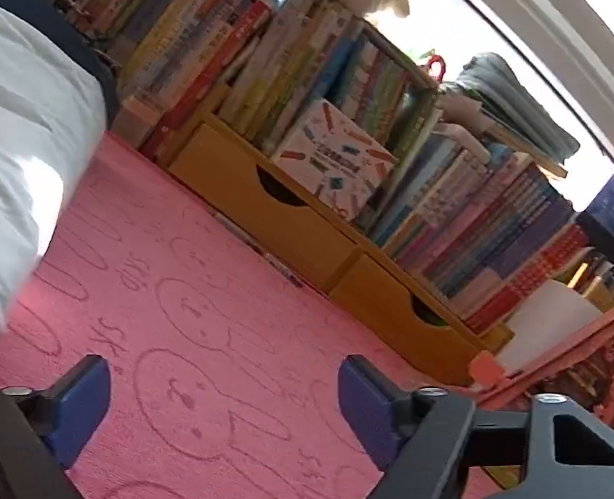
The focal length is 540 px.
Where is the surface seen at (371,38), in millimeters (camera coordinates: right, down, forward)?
(88, -268, 659)

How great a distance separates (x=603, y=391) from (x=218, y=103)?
56.5cm

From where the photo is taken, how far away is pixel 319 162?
2.023ft

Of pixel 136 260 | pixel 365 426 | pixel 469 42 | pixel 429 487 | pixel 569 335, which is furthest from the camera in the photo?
pixel 469 42

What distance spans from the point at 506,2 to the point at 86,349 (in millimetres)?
811

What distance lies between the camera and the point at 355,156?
2.038 ft

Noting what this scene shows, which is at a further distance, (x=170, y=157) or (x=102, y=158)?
(x=170, y=157)

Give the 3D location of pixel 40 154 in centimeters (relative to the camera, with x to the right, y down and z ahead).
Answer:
(-10.7, -3.9, 20.0)

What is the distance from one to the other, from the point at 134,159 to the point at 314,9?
0.970 feet

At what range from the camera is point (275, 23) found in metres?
0.638

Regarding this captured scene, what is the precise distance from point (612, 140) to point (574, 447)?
94.5 centimetres

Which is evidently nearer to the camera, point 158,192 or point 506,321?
point 158,192

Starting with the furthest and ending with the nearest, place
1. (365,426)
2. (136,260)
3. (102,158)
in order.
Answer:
(102,158) → (136,260) → (365,426)

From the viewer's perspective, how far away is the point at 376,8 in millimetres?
640

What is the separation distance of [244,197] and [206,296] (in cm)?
24.3

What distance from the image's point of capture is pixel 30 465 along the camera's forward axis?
6.5 cm

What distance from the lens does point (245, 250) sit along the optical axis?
1.883 ft

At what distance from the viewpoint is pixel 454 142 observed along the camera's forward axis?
0.659 metres

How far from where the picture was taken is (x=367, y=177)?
630 mm

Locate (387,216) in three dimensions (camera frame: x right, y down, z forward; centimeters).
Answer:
(10.2, -4.0, 67.9)

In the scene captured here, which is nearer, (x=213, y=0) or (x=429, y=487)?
(x=429, y=487)

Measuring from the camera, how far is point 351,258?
25.42 inches
